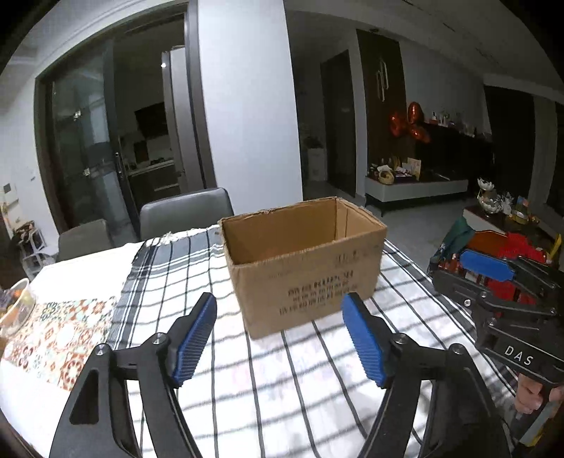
Q1. Camera distance of the open brown cardboard box near (306, 267) (m)? No need to be exact.
A1. 0.3

Q2. Which is closer: the surface at (333, 191), the checked tablecloth near (282, 387)?
A2. checked tablecloth near (282, 387)

Q3. Under 0.05 m from the camera, the surface at (371, 354)? Return a boolean.
A3. false

